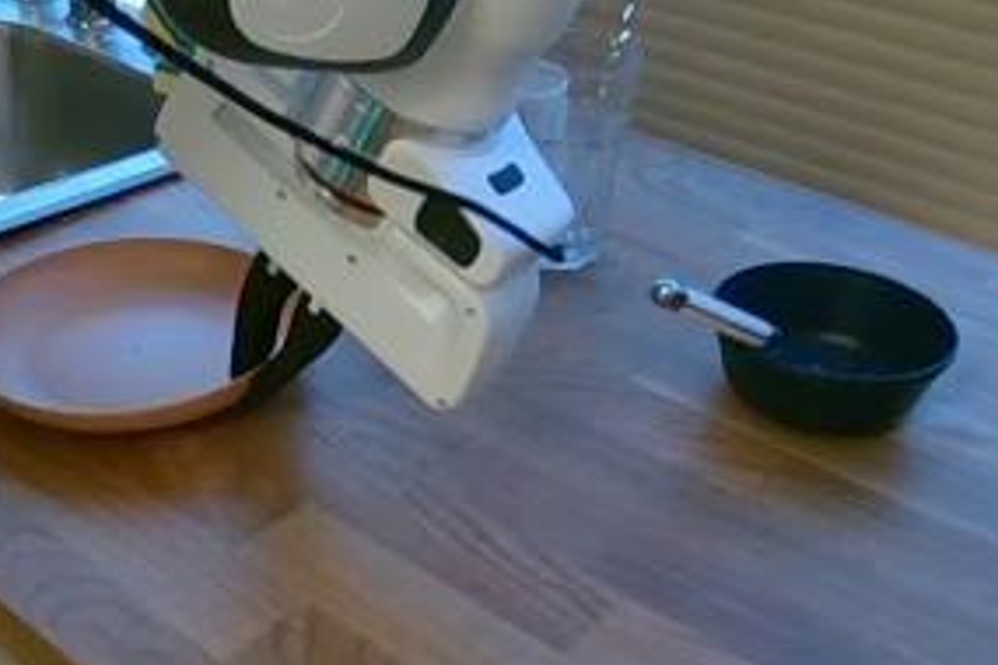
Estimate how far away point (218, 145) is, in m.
0.630
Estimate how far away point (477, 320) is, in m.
0.565
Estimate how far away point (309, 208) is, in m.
0.610
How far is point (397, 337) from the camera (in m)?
0.606
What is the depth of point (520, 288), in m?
0.572
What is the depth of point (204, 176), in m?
0.643
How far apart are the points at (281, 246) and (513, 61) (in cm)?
15.5
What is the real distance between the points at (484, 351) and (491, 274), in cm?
4.1
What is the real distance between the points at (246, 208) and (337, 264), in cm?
5.4
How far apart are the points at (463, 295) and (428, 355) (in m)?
0.044
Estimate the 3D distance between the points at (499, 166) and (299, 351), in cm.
14.8
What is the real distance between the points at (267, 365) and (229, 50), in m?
0.228
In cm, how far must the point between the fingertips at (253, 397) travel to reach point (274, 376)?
3.6
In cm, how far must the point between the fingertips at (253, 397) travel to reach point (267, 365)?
3.7
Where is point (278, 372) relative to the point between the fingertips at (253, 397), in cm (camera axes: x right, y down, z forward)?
1.4, -1.3, -3.5
